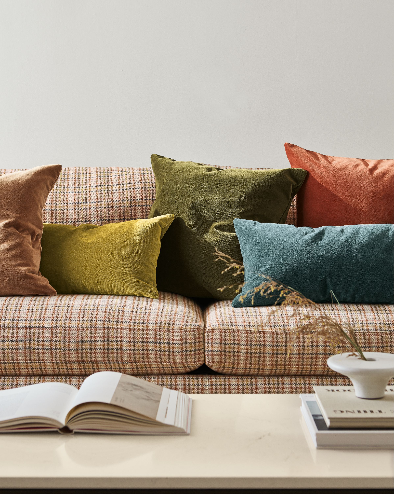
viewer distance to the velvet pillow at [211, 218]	2.32 meters.
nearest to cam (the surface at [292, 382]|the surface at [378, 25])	The surface at [292, 382].
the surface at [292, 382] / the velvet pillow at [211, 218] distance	0.65 meters.
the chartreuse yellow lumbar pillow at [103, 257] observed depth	2.21 meters.
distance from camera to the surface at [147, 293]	2.17 meters.
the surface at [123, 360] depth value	1.94 meters.
